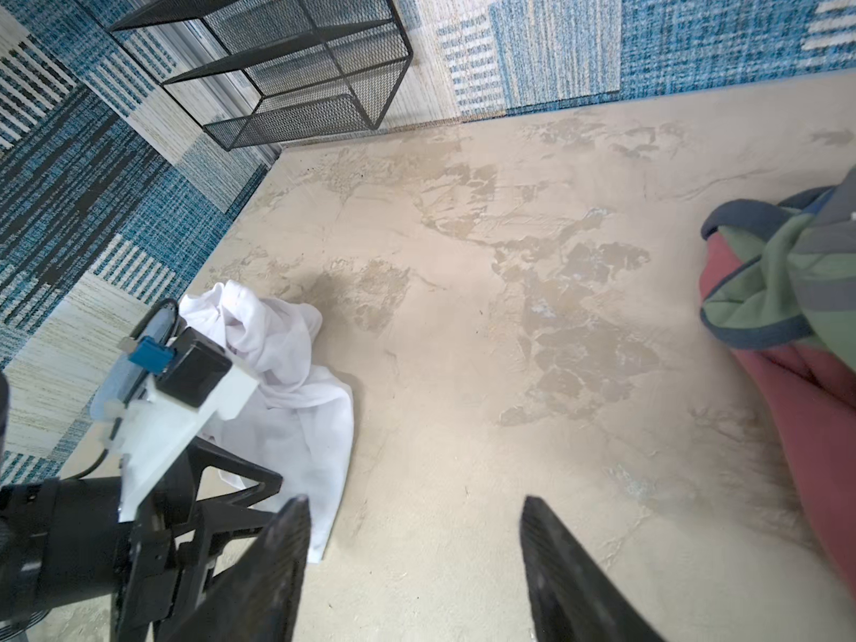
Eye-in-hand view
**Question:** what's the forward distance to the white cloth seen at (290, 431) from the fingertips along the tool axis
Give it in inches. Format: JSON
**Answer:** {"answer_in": 7.8}

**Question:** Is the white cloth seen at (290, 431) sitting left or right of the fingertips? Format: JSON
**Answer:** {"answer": "left"}

